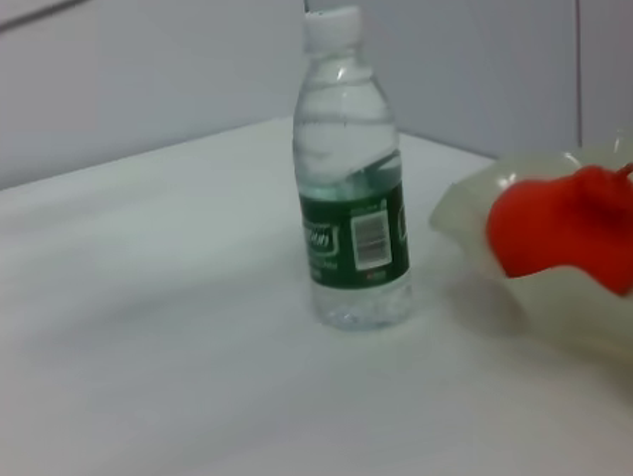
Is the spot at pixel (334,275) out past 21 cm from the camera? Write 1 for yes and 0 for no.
1
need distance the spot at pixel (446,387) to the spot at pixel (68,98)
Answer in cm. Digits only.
57.4
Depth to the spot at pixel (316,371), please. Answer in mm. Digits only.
464
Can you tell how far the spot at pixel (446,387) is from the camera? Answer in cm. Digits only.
43.7
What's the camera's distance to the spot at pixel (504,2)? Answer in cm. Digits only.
67.3
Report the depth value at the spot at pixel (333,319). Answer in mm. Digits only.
499
